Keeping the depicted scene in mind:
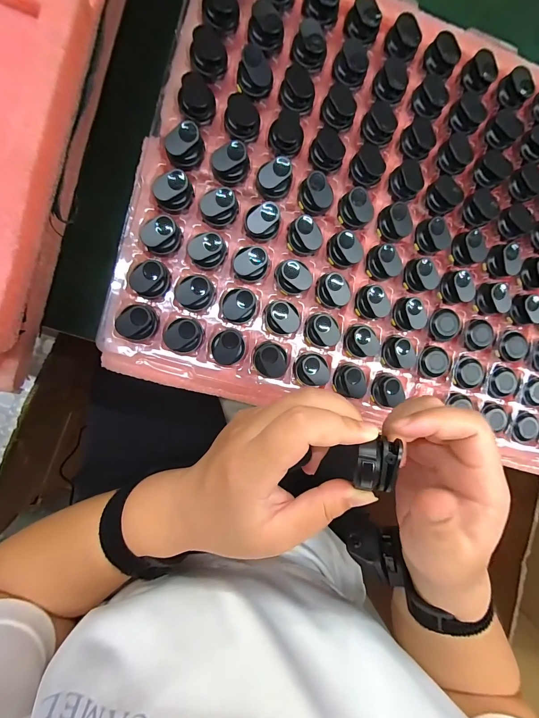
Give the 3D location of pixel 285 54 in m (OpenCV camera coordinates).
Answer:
(0.014, -0.257, 0.251)

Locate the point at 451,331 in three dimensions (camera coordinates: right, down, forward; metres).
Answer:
(0.169, -0.026, 0.277)

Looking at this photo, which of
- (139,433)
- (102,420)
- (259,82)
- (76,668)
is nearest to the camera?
(76,668)

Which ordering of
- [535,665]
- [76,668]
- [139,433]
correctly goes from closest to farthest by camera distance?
1. [76,668]
2. [139,433]
3. [535,665]

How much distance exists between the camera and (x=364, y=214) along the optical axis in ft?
0.84

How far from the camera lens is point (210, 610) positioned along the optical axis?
0.650 ft

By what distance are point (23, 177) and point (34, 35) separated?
0.08 meters

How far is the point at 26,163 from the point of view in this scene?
16.6 cm

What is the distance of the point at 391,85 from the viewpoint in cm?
25.0

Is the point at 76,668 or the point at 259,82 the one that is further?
the point at 259,82

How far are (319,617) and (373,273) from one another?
0.911 feet

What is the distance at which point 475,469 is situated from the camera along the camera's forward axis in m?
0.16

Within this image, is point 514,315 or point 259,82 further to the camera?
point 514,315

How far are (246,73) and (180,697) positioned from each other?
413 mm

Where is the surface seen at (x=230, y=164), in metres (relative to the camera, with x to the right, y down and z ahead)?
(-0.031, -0.156, 0.238)

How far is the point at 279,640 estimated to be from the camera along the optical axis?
0.19m

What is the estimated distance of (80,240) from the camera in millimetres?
267

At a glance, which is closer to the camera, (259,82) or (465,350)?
(259,82)

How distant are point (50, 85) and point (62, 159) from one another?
3.5cm

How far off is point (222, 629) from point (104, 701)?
2.67 inches

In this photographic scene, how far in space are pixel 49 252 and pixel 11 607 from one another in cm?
25.6

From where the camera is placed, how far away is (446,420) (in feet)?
0.52

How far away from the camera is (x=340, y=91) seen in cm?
24.2
